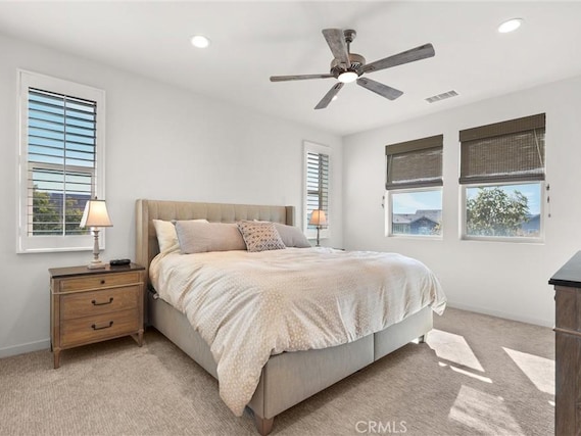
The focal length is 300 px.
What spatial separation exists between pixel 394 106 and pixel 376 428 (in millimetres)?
3745

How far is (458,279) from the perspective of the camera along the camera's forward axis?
13.7ft

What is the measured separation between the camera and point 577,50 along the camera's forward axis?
2841 millimetres

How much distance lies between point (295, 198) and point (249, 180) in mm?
908

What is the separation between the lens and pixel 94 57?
9.26ft

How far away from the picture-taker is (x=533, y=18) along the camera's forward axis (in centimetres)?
237

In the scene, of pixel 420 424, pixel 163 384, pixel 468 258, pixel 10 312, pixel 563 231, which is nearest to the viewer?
pixel 420 424

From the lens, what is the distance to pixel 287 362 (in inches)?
65.7

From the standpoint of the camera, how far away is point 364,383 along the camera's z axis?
2.18 metres

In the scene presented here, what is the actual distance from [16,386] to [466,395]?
303cm

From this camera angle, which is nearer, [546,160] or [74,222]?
[74,222]

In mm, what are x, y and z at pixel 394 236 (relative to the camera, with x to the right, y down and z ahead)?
(1667, 296, 4944)

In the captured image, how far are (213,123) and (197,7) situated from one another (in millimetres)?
1702

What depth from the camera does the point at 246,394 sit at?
155 cm

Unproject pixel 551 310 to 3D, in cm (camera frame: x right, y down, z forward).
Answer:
(288, 103, 347)

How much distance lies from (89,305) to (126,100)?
2.08m

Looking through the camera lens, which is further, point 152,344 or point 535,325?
point 535,325

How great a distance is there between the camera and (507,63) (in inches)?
120

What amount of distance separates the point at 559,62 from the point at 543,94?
0.56m

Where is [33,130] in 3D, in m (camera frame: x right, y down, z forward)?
(-2.27, -0.77, 2.55)

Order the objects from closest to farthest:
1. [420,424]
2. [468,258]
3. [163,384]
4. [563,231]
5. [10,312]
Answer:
1. [420,424]
2. [163,384]
3. [10,312]
4. [563,231]
5. [468,258]

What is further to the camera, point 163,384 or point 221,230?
point 221,230

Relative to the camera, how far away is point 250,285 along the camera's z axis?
1.74m
